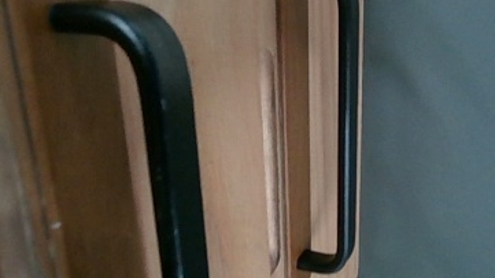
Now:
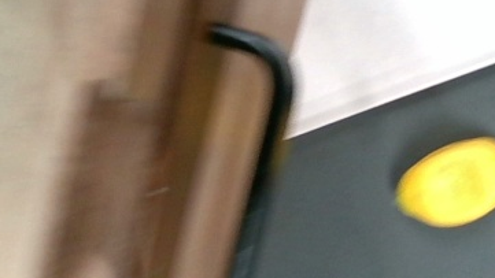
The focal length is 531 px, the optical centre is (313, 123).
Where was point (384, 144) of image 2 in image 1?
out of view
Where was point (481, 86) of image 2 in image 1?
out of view
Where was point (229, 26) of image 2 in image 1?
moved
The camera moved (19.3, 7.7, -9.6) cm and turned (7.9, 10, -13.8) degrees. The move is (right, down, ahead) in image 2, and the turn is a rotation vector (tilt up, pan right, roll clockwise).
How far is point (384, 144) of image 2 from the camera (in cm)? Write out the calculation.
Match in image 1: out of view, so can't triangulate
Depth by eye ≈ 41.8 cm
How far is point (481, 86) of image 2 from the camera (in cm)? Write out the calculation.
Match in image 1: out of view, so can't triangulate
Depth by eye ≈ 39.3 cm
